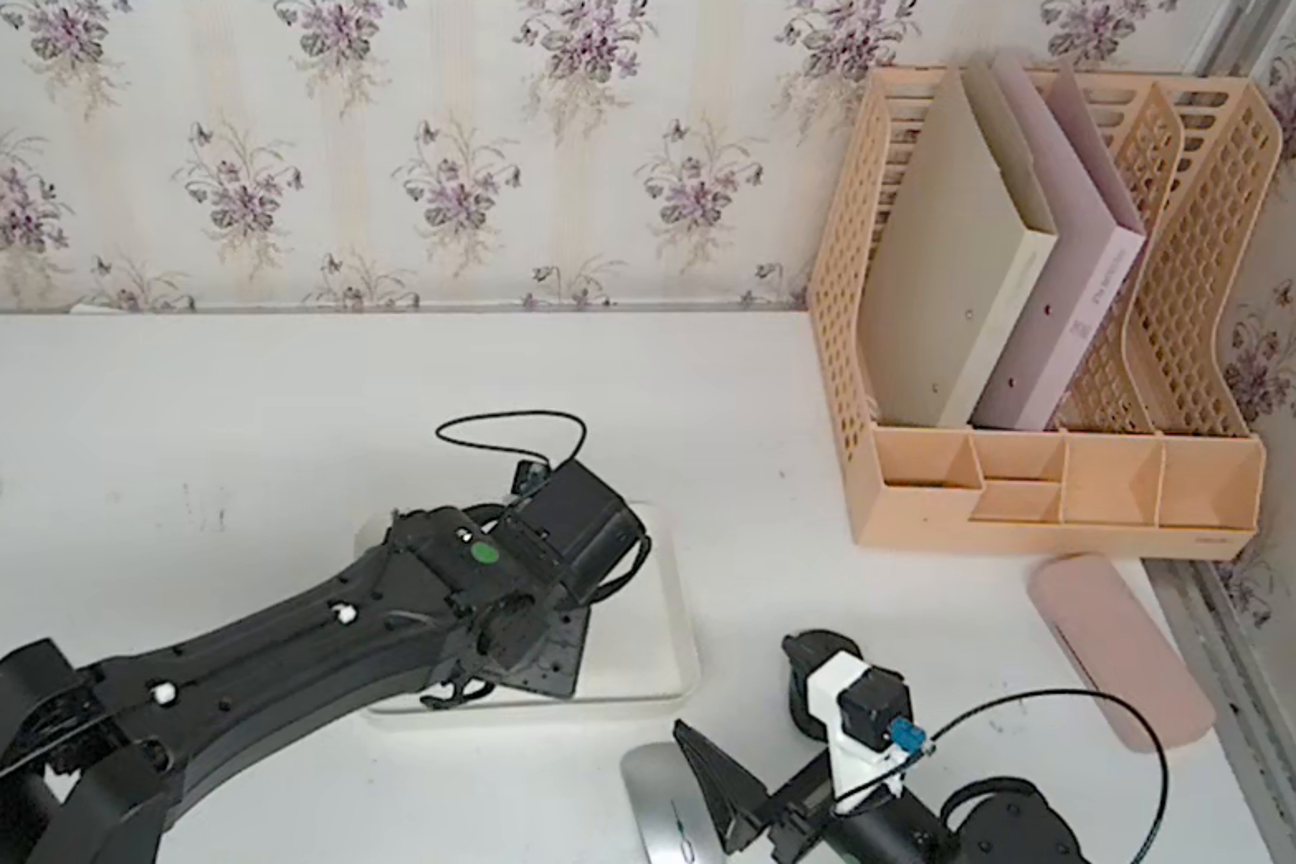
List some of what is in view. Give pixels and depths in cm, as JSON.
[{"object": "beige folder", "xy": [954, 251], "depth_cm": 101.8}, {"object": "pink folder", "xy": [1093, 255], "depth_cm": 88.2}, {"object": "peach plastic file organizer", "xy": [1153, 446], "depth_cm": 101.5}]
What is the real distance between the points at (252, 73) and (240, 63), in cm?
1.3
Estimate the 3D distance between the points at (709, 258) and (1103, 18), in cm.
40.1
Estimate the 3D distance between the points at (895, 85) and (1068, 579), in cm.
45.1
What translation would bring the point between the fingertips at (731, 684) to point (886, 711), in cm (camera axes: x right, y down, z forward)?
5.4, -1.5, -13.2
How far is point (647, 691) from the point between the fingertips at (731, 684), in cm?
19.6
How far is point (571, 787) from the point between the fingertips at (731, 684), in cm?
20.1
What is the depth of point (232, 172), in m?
1.158
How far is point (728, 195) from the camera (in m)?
1.182
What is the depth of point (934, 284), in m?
1.062
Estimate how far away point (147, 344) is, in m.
1.237
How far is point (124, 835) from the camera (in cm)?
43.8
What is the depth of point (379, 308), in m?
1.266
